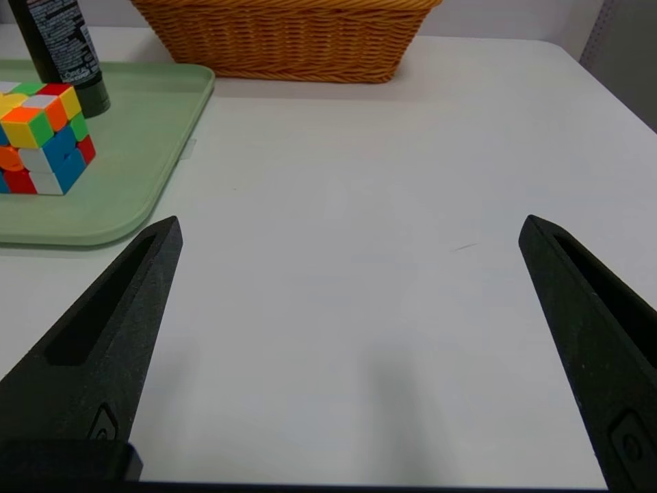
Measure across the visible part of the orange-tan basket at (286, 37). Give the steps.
Real size: about 23.8 cm
Edge pixels: (161, 42), (411, 42)
Apparent size = 411 - 161 = 250 px
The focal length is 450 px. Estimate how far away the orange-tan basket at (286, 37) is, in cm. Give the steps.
Distance = focal length * real size / apparent size = 450 * 23.8 / 250 = 42.8 cm
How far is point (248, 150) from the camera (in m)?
0.342
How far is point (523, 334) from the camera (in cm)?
22.1
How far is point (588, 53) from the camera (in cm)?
60.3
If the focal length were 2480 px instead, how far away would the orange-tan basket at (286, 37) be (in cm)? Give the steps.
Distance = focal length * real size / apparent size = 2480 * 23.8 / 250 = 236.1 cm
